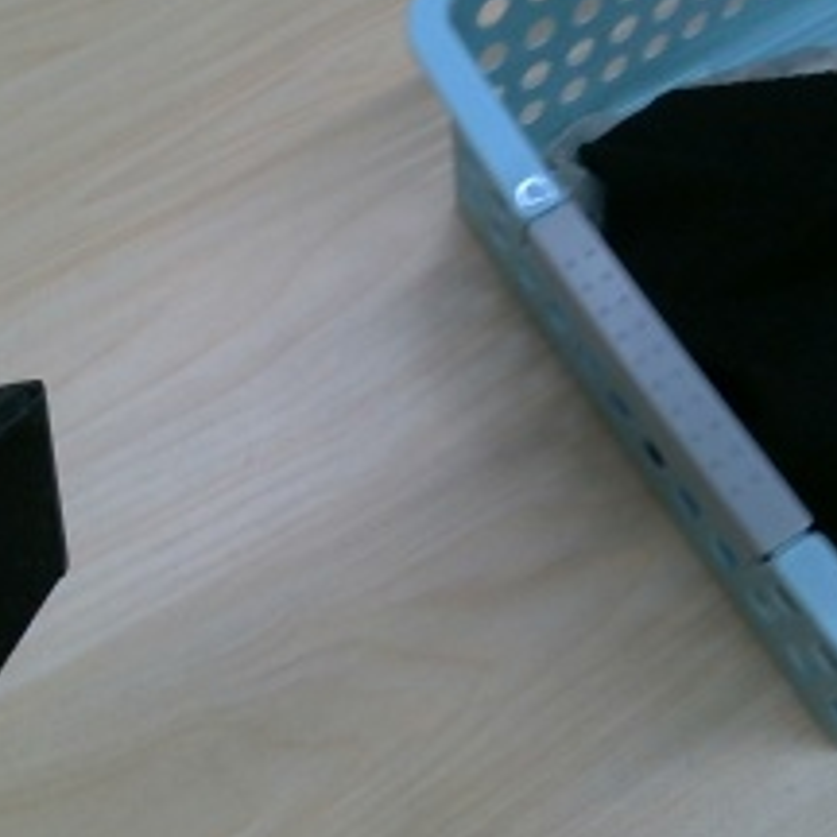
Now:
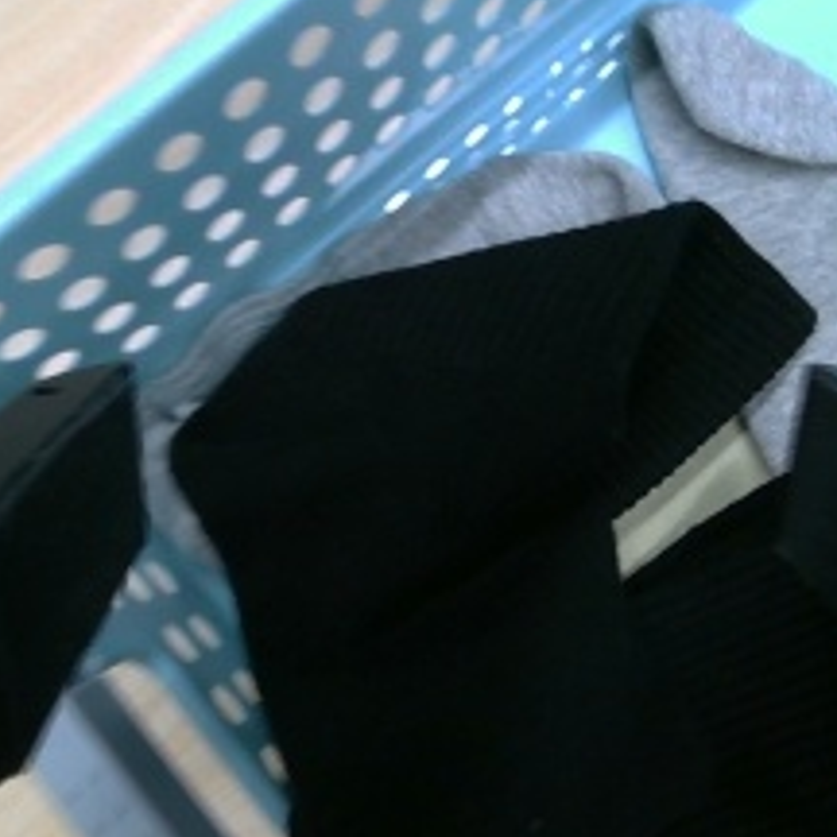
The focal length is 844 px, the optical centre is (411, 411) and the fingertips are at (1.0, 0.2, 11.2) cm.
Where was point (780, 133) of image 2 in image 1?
out of view
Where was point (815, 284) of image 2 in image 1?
out of view
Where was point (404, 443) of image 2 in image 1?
[759, 172]
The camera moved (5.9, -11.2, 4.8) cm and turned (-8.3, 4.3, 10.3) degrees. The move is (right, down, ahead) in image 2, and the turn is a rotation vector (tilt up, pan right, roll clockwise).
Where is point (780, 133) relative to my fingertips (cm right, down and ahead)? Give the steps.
In image 1: out of view, so can't triangulate
Estimated depth ≈ 20.2 cm
Right of the camera = (x - centre x) * depth / focal length = (780 - 411) * 20.2 / 844 = 8.8 cm
Down from the camera = (y - centre y) * depth / focal length = (133 - 411) * 20.2 / 844 = -6.7 cm
Offset = (right, down, depth) - fingertips = (8.8, -6.7, 20.2) - (1.0, 0.2, 11.2) = (7.8, -6.9, 9.0) cm
Would closing now pinch that exact spot? no
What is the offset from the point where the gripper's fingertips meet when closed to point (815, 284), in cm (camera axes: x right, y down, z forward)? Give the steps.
In image 1: out of view, so can't triangulate
Estimated depth ≈ 19.4 cm
Right of the camera = (x - centre x) * depth / focal length = (815 - 411) * 19.4 / 844 = 9.3 cm
Down from the camera = (y - centre y) * depth / focal length = (284 - 411) * 19.4 / 844 = -2.9 cm
Offset = (right, down, depth) - fingertips = (9.3, -2.9, 19.4) - (1.0, 0.2, 11.2) = (8.3, -3.1, 8.2) cm
Would closing now pinch that exact spot? no
